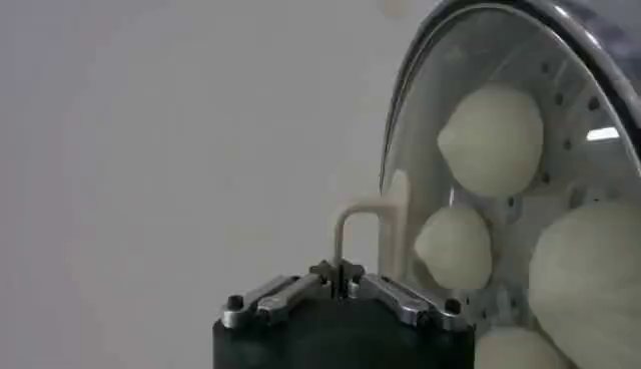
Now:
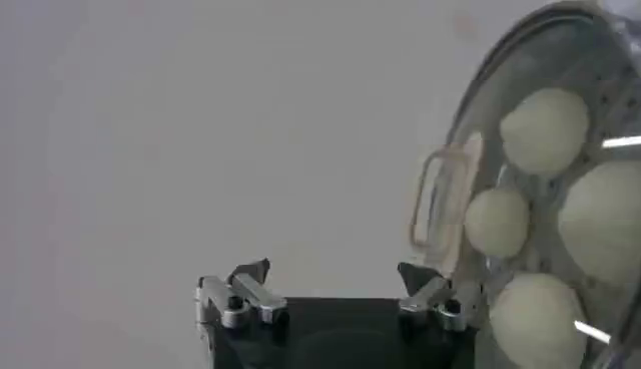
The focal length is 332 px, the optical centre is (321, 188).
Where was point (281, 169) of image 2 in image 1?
[193, 230]
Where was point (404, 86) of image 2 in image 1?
[300, 95]
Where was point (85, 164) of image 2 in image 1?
out of view
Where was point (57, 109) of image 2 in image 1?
out of view
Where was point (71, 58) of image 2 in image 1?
out of view
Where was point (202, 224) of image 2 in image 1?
[122, 320]
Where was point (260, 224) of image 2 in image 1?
[190, 298]
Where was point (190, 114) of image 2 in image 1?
[60, 200]
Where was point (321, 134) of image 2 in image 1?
[225, 177]
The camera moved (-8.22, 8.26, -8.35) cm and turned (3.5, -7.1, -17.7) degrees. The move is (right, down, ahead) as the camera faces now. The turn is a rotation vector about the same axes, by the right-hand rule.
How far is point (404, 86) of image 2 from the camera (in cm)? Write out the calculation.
Same point in image 1: (300, 95)
Lens distortion: small
Corrected for the turn = (300, 95) rotated by (-3.5, 7.1, 17.7) degrees = (366, 120)
Disparity in x = 366 - 404 = -38 px
Pixels from centre = 366 - 321 = 45 px
Depth = (focal length · move right - pixels from centre · move ahead) / disparity = (332 · (-8.22) - 45 · (-8.35)) / (-38) = (-2729.04 - (-375.75)) / (-38) = -2353.29 / (-38) = 61.9 cm
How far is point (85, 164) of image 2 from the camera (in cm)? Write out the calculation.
Same point in image 1: out of view, so can't triangulate
Depth ≈ 67.1 cm
